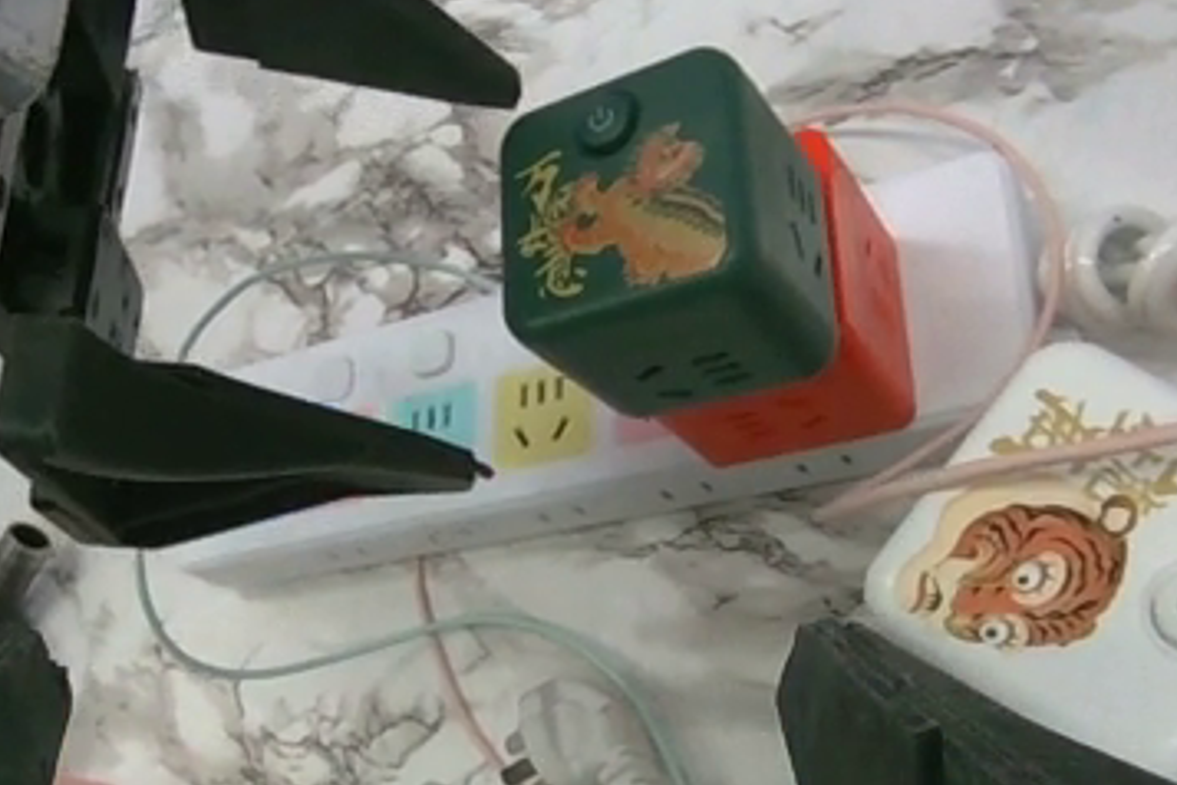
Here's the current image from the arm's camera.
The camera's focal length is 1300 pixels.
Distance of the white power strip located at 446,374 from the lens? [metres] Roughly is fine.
Roughly 0.43 metres.
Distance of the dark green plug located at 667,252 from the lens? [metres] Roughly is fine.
Roughly 0.25 metres.
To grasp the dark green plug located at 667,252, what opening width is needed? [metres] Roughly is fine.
Best guess: 0.07 metres.
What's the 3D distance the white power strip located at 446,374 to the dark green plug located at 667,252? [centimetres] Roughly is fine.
Looks like 18 centimetres.
